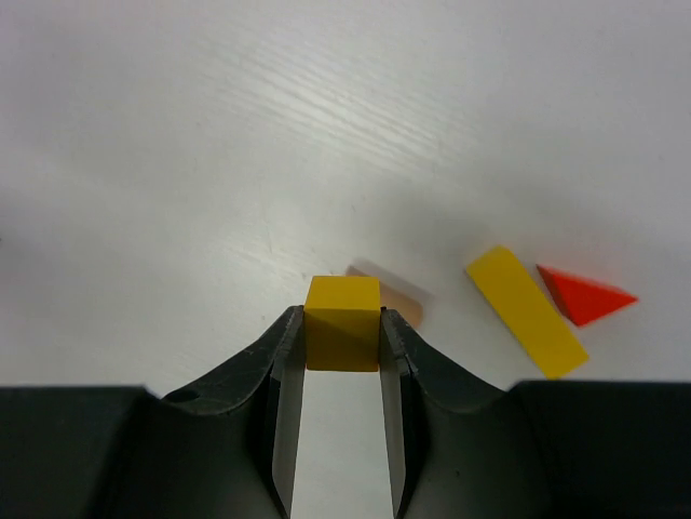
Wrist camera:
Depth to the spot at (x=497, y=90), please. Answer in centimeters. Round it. 23
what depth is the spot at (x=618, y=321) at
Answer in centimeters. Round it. 24
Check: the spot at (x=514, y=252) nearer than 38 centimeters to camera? yes
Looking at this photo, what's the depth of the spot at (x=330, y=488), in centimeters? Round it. 29
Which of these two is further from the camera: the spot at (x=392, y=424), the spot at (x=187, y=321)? spot at (x=187, y=321)
